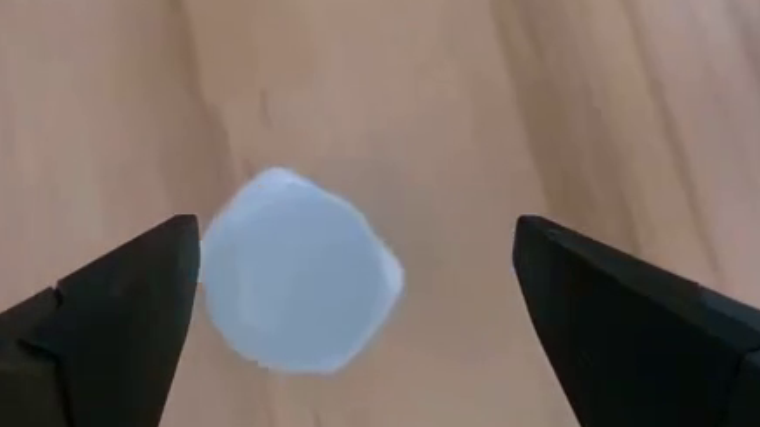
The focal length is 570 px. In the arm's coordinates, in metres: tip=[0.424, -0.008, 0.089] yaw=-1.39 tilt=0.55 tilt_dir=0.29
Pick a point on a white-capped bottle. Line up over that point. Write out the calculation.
White-capped bottle: at (298, 269)
Where the gripper would land: (361, 238)
Gap right in the image: about -0.015 m
Gap up in the image: about -0.007 m
Image right, in the arm's axes = (cos(yaw), sin(yaw)) = (cos(-1.39), sin(-1.39)) = (0.180, -0.984)
Image up, in the arm's axes = (-sin(yaw), cos(yaw)) = (0.984, 0.180)
Move = gap right * image right + gap up * image up = -0.015 * (0.180, -0.984) + (-0.007) * (0.984, 0.180) = (-0.010, 0.013) m
New position = tip + move = (0.424, -0.008) + (-0.010, 0.013) = (0.414, 0.005) m
Distance to move = sqrt((-0.010)^2 + 0.013^2) = 0.016 m
Lined up already (within 0.02 m)? 0.016 < 0.02, so yes
